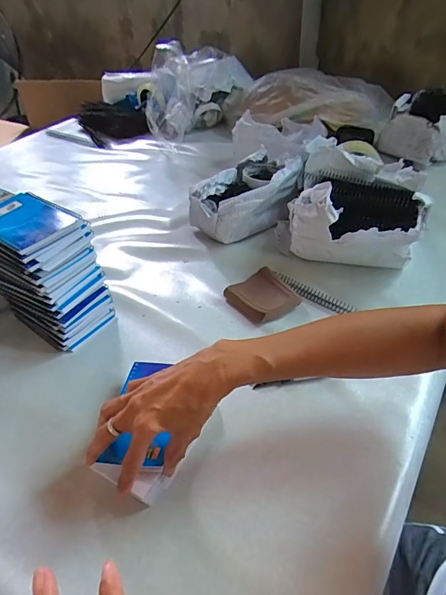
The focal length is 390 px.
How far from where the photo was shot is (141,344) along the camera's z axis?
54.6 cm

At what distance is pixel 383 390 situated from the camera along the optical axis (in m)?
0.456

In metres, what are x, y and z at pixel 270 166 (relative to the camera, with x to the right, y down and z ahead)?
(0.092, -0.256, 0.753)

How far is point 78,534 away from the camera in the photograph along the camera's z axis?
1.207 ft

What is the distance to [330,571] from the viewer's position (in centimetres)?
33.3

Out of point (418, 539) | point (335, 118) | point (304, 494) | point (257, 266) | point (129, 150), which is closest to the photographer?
point (304, 494)

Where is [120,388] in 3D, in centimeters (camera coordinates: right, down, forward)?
(-13.0, 11.6, 49.0)

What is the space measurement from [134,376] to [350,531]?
282 mm

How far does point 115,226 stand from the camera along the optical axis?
78.7cm

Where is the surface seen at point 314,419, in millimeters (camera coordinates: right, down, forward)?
(104, 139, 440)

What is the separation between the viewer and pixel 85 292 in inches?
21.11

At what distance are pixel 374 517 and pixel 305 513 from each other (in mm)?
64

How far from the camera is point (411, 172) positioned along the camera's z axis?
0.609 meters

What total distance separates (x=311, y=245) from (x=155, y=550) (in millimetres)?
457

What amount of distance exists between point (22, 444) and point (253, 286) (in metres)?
0.365

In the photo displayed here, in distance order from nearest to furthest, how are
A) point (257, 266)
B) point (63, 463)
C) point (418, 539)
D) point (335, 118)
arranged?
1. point (63, 463)
2. point (418, 539)
3. point (257, 266)
4. point (335, 118)

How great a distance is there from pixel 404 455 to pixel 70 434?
0.370 meters

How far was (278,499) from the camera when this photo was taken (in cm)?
37.9

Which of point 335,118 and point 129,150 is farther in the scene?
point 129,150

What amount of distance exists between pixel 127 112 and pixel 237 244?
755 millimetres

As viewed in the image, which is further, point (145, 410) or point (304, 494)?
point (304, 494)

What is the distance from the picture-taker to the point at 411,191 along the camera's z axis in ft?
1.990

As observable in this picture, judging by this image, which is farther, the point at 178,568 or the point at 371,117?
the point at 371,117
